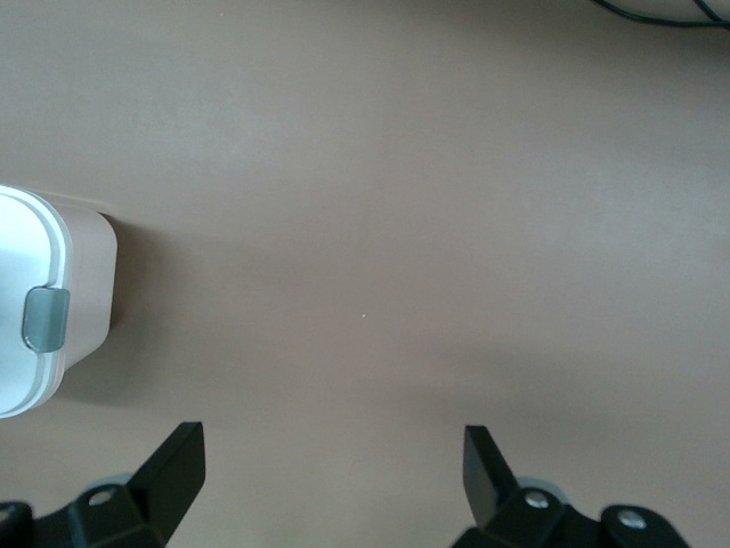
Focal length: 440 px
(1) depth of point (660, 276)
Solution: About 587 mm
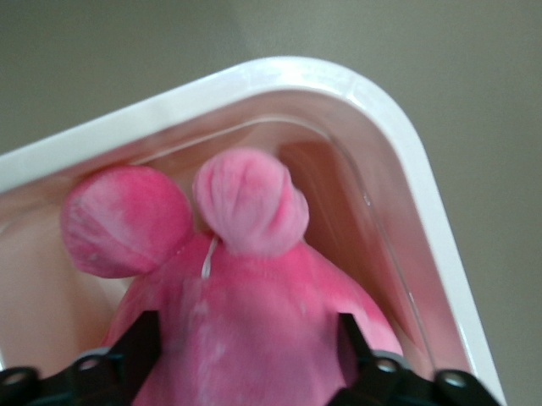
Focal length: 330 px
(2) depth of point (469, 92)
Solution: About 279 mm
